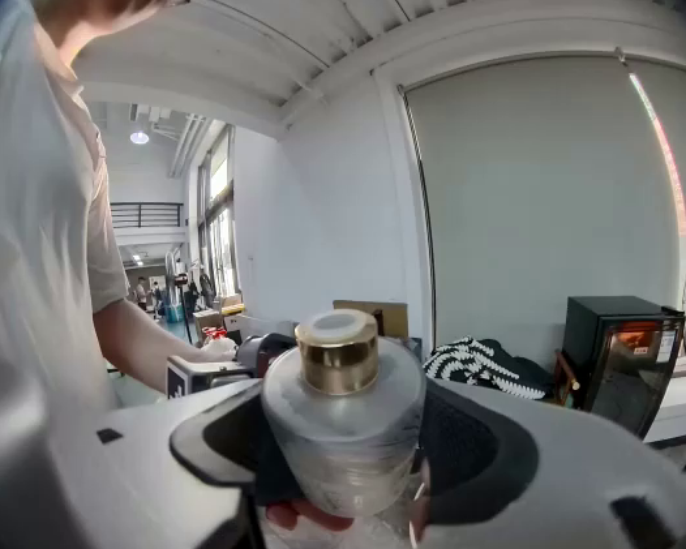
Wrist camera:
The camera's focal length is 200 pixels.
Of the spot at (213, 393) and the spot at (471, 291), nearest the camera position is the spot at (213, 393).
The spot at (185, 131) and the spot at (313, 154) sit about 4.993 m from each other.
The depth offset of the spot at (185, 131) relative to the spot at (260, 423) is 3.568 m.
Straight-line distance, the spot at (470, 207) to the spot at (320, 164): 1.217 m.
The estimated depth of the spot at (470, 207) from the camera is 1.105 m.
The z-distance from the camera to the spot at (313, 154) is 1.615 m.
The distance of the spot at (260, 423) from the spot at (471, 291) is about 1.382 m.
The distance from the camera to the spot at (320, 164) comes out to 1.575 m.
